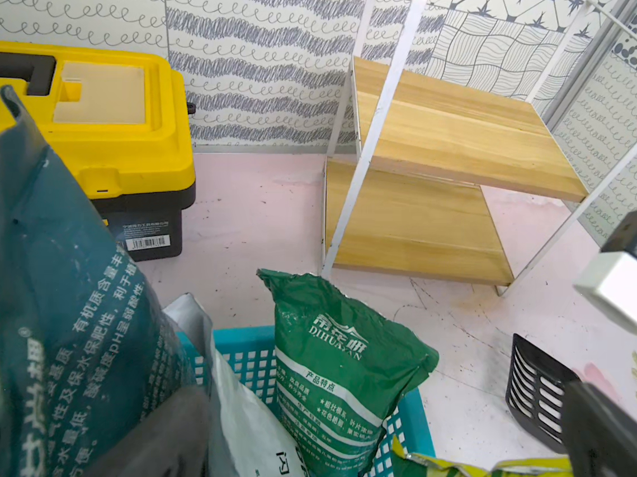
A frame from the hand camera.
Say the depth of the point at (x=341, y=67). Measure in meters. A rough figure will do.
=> 0.60 m
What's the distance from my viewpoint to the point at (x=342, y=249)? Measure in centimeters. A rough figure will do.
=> 51 cm
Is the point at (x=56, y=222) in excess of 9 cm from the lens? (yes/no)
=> yes
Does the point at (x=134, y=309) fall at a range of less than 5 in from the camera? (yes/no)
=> no
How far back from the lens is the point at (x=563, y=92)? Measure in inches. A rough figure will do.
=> 30 in
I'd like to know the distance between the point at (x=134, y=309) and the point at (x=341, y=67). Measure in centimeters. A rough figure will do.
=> 52 cm
